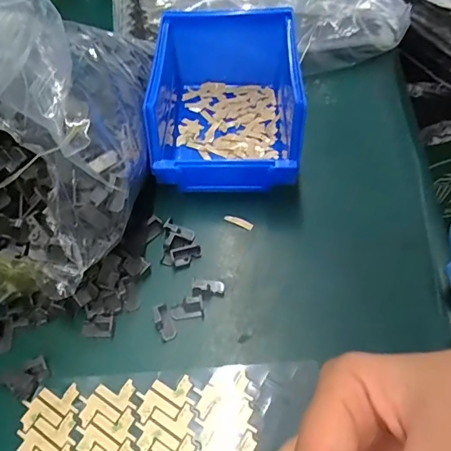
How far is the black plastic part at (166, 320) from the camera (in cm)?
28.4
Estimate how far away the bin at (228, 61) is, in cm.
34.8
